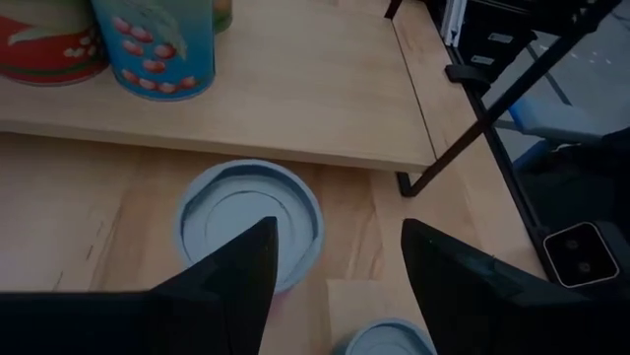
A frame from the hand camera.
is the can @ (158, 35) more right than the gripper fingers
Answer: No
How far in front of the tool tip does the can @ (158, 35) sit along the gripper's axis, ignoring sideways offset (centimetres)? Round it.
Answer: Approx. 9 centimetres
